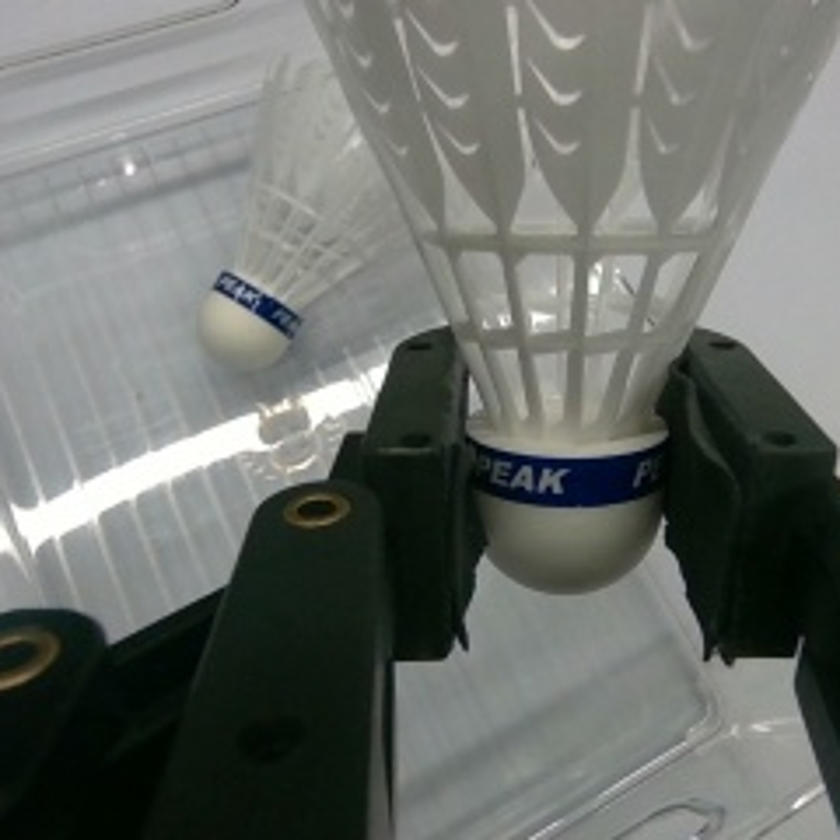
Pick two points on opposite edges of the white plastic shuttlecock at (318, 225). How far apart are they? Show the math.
True span ≈ 3.8 cm
Opposite edges: (248, 206), (386, 245)
Apparent span = √((386 − 248)² + (245 − 206)²) = 143 px
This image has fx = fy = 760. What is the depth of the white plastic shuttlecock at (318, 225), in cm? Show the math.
Depth = focal length × true span / apparent span = 760 × 3.8 / 143 = 20.2 cm
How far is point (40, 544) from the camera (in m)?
0.203
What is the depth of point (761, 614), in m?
0.083
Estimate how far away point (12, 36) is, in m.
0.263
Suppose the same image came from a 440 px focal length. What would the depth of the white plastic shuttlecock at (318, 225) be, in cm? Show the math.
Depth = focal length × true span / apparent span = 440 × 3.8 / 143 = 11.7 cm
